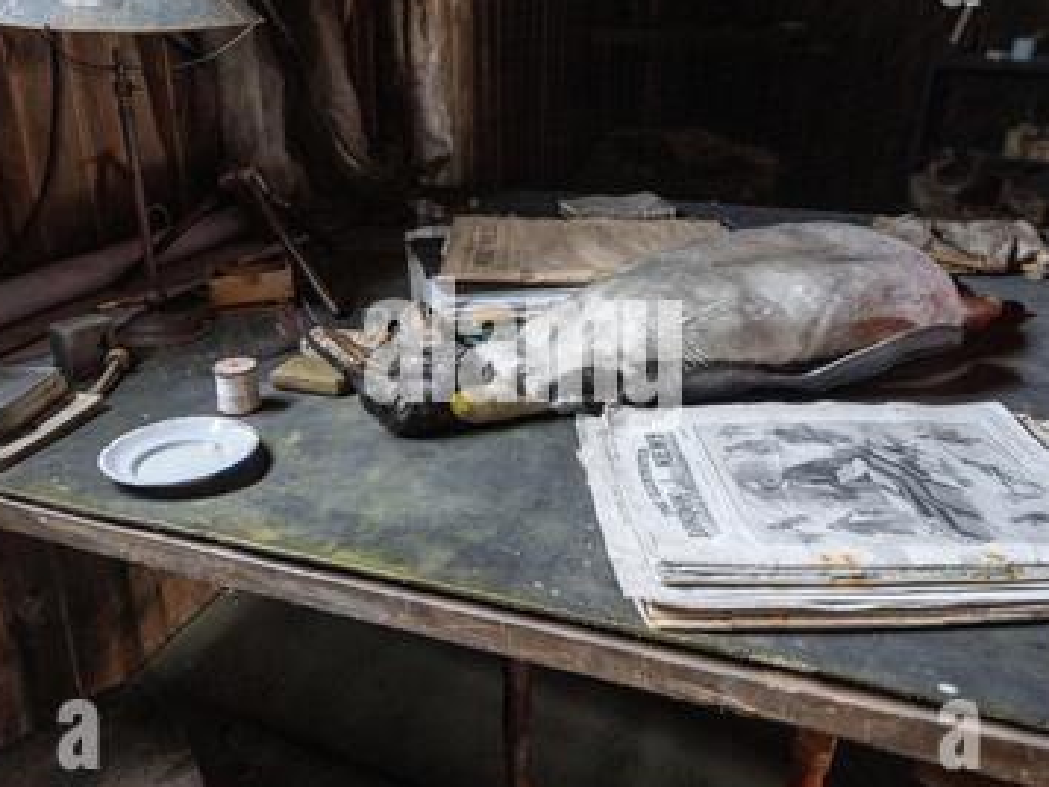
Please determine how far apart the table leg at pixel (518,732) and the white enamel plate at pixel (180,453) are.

Around 0.72 meters

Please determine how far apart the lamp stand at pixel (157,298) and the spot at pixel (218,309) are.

Around 0.10 meters

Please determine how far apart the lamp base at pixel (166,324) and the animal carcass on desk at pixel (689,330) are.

Around 0.74 meters

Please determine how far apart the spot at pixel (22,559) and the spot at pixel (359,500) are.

Around 0.95 meters

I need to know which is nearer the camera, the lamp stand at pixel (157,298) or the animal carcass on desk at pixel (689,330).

The animal carcass on desk

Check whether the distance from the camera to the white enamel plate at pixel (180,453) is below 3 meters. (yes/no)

Yes

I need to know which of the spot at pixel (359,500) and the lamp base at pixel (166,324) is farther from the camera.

The lamp base at pixel (166,324)

